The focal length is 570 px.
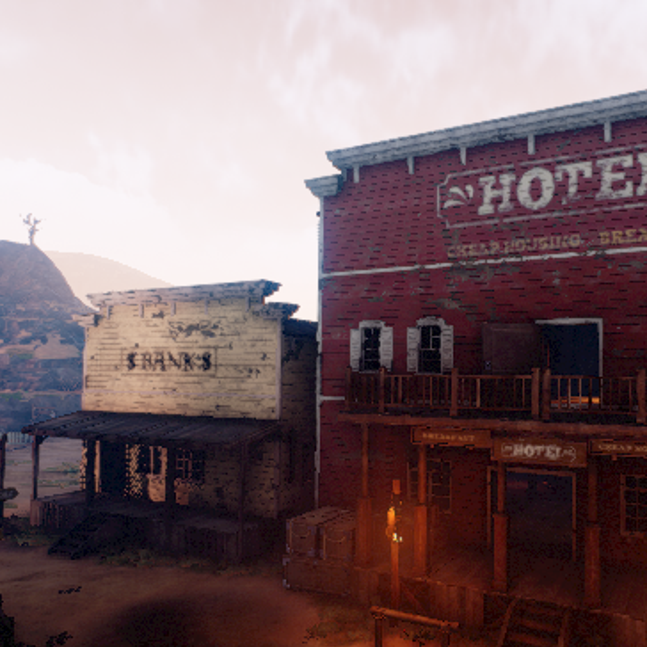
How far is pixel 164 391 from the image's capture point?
22.5m

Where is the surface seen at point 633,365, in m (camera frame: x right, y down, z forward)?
(7.78, 1.04, 13.19)

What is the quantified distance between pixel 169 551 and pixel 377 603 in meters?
8.24

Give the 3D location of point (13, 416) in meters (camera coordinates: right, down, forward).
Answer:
(-24.12, 7.59, 49.59)

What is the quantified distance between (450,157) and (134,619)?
14.7 m

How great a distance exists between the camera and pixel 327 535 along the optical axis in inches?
589

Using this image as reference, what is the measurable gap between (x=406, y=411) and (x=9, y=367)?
50.5 metres

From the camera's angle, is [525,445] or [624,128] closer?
[525,445]

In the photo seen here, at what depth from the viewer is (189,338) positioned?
21979 millimetres

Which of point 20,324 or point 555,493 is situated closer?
point 555,493

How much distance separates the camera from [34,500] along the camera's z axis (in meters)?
23.0

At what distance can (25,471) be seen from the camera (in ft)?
116

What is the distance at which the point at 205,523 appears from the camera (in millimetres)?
18669

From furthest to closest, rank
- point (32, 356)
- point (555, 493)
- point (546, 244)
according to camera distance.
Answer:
point (32, 356) > point (555, 493) > point (546, 244)

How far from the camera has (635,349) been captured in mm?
13208

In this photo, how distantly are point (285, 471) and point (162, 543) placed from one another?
4.43 meters

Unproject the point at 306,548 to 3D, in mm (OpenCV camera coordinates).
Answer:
(-391, 6058, 15261)

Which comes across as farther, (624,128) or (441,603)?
(624,128)

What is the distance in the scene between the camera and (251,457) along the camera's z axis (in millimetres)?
19848

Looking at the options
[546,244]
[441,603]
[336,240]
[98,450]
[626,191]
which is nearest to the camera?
[441,603]

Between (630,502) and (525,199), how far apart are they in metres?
8.47

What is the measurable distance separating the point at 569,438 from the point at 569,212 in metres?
6.00

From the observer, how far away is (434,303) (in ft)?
54.2
